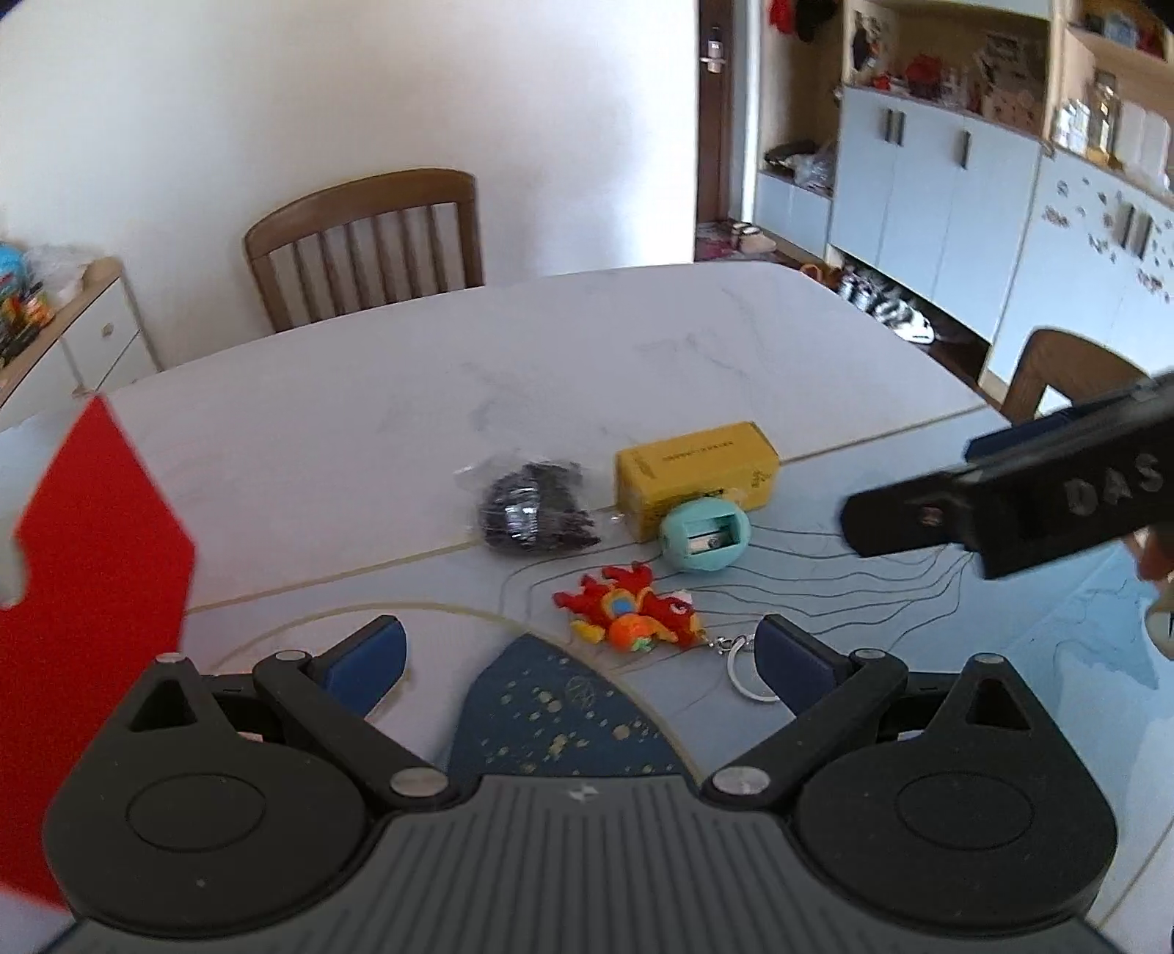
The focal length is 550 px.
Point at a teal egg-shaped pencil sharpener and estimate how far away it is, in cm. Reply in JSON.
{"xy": [703, 534], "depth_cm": 22.3}
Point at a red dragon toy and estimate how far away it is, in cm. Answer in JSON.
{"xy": [621, 610], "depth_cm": 20.3}
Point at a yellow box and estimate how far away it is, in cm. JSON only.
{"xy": [731, 461], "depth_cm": 23.6}
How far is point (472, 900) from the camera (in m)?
0.037
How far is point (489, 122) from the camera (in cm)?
90.0
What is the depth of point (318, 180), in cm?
85.6
